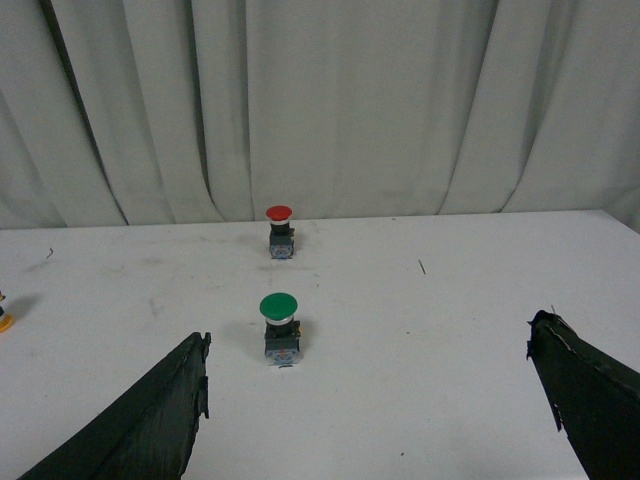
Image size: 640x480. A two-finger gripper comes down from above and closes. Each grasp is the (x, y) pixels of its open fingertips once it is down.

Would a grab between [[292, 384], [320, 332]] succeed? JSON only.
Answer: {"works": false, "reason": "misses"}

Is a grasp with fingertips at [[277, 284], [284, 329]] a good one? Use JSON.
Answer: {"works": false, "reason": "finger_hits_object"}

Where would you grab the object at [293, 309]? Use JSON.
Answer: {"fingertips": [[252, 329], [308, 323]]}

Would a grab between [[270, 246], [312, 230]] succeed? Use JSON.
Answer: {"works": false, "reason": "slips"}

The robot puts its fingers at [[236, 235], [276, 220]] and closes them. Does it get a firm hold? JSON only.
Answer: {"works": false, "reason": "slips"}

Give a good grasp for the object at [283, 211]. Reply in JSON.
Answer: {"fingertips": [[264, 236], [296, 223]]}

